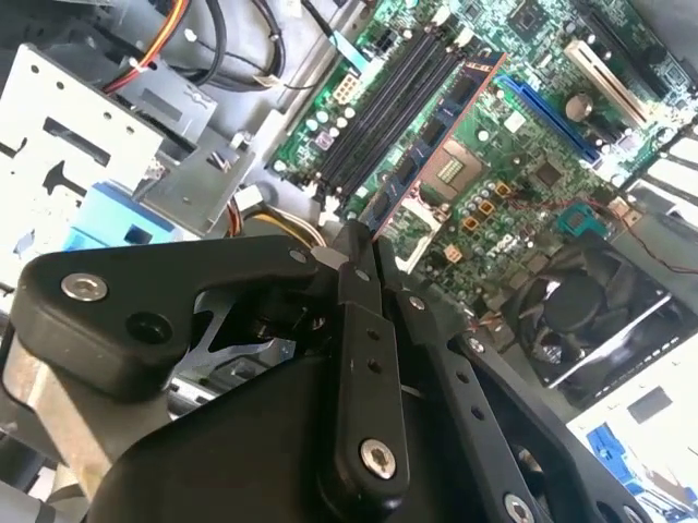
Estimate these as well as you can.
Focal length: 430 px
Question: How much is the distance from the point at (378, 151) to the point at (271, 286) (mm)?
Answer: 256

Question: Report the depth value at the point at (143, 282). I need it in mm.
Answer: 76

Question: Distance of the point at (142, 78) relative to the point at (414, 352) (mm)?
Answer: 263

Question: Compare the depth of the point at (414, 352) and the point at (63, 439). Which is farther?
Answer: point at (414, 352)

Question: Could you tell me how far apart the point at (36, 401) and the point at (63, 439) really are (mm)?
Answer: 9

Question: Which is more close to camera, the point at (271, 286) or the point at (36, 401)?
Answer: point at (36, 401)

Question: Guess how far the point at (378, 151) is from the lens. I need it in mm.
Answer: 334

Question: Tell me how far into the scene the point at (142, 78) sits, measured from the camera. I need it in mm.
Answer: 270

